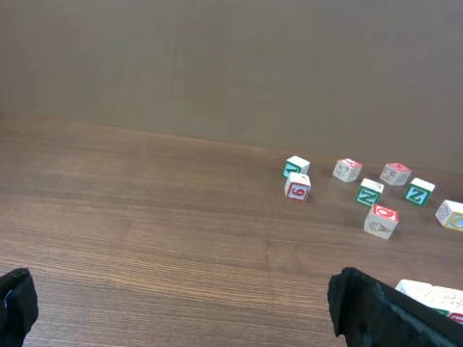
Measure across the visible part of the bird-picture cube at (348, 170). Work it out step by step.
Real size ~ 3.9 cm
Opposite edges: (335, 165), (357, 174)
Size in the image = sqrt((357 - 335)**2 + (174 - 165)**2) = 24 px
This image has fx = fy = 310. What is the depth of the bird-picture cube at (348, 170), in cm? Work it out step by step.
Distance from the camera = focal length * real size / size in the image = 310 * 3.9 / 24 = 50.4 cm
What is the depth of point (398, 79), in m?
0.544
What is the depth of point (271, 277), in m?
0.328
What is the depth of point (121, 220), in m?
0.382
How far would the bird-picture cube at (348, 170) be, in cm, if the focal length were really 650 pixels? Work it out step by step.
Distance from the camera = focal length * real size / size in the image = 650 * 3.9 / 24 = 105.6 cm
